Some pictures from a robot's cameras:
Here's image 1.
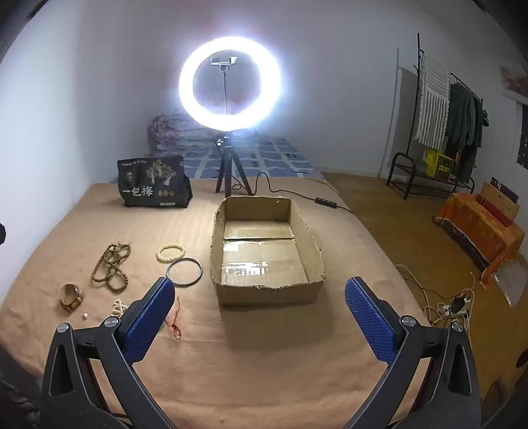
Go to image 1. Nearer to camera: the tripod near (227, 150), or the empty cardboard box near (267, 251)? the empty cardboard box
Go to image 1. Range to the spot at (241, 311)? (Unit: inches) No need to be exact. 12 inches
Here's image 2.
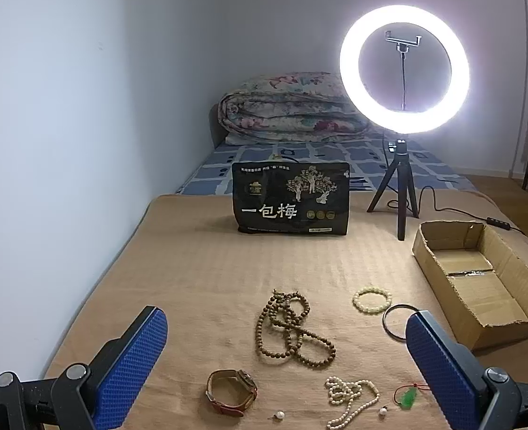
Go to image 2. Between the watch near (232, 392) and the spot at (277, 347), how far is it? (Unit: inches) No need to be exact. 3 inches
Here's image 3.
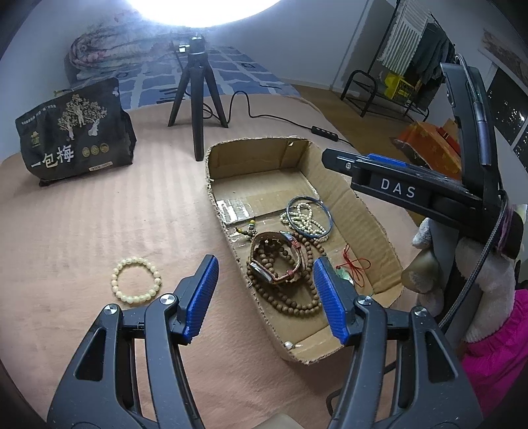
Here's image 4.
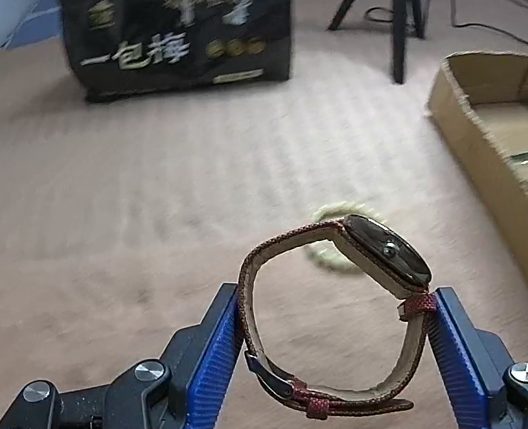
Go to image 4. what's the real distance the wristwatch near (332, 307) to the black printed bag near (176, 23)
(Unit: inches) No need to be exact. 11 inches
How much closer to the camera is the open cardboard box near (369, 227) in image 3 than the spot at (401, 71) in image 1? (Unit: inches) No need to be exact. 42 inches
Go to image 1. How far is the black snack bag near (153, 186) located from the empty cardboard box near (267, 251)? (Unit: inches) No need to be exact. 15 inches
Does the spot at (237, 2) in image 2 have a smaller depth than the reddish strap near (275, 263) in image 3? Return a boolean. false
